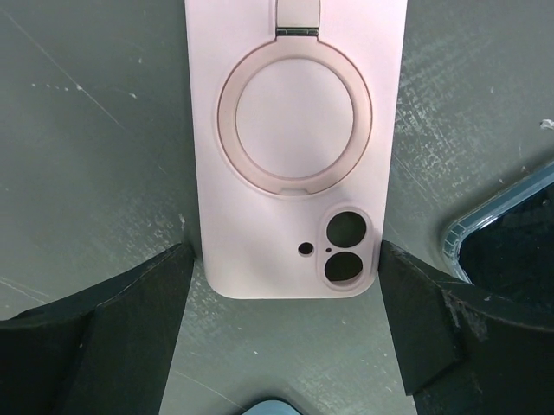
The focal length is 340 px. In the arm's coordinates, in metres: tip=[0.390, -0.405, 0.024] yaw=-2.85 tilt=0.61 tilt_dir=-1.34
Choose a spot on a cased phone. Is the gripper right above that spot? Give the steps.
Cased phone: at (295, 77)
Where the gripper would land: (283, 251)
Gap right in the picture ≈ 0.005 m
Gap up in the picture ≈ 0.071 m
Picture right, in the arm's axes = (cos(yaw), sin(yaw)) = (cos(-2.85), sin(-2.85)) = (-0.958, -0.287)
Picture up, in the arm's axes = (-sin(yaw), cos(yaw)) = (0.287, -0.958)
Move = gap right * picture right + gap up * picture up = 0.005 * (-0.958, -0.287) + 0.071 * (0.287, -0.958) = (0.016, -0.069) m
Target = tip + move = (0.390, -0.405) + (0.016, -0.069) = (0.406, -0.474) m
Length of the move = sqrt(0.016^2 + (-0.069)^2) = 0.071 m
Lined up (within 0.02 m)? 0.071 >= 0.02, so no
